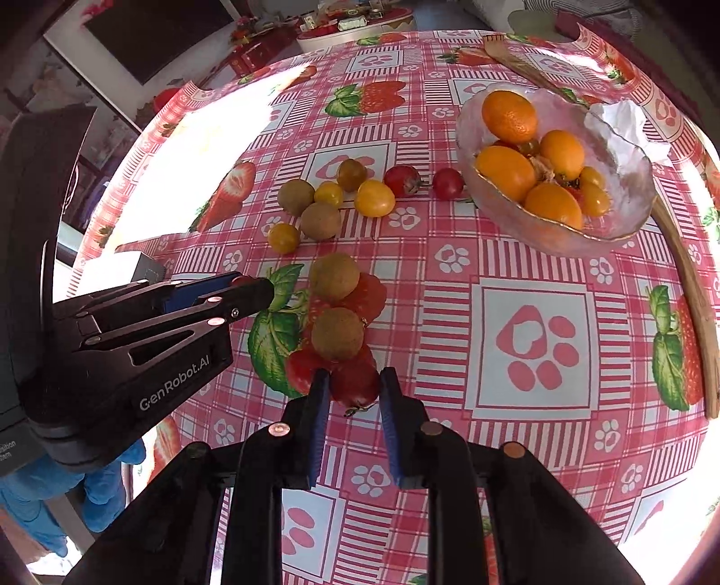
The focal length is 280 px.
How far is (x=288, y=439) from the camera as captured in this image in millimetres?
73

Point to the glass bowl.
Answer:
[630, 202]

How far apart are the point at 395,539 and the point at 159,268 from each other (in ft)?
0.931

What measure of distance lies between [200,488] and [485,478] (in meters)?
0.076

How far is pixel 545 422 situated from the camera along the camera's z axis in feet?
0.334

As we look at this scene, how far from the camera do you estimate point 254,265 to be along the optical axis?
0.613ft

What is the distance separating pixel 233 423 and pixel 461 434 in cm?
13.2

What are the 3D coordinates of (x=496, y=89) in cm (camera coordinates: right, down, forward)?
(8.9, -13.5, 11.4)

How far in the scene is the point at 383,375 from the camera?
0.366 feet

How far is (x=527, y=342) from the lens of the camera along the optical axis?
118 millimetres

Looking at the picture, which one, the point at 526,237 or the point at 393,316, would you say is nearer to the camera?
the point at 526,237

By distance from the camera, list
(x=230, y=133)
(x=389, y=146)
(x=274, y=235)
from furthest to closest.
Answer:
(x=230, y=133) > (x=389, y=146) > (x=274, y=235)

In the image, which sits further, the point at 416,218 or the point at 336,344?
the point at 416,218

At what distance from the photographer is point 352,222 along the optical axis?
0.173m

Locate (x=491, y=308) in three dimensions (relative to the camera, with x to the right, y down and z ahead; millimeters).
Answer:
(71, 1, 130)

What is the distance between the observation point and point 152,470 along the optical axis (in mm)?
159

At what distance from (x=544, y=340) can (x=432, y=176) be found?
12.5cm

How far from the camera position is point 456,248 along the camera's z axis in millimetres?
145
